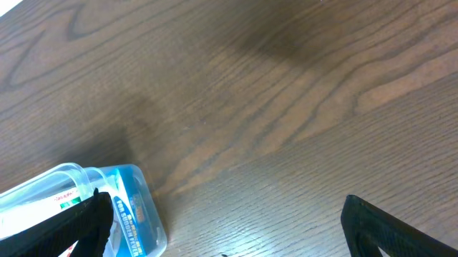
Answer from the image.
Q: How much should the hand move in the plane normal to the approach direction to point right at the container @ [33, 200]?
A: left by 18.4 centimetres, down by 8.4 centimetres
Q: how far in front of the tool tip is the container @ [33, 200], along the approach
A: roughly 9.7 centimetres
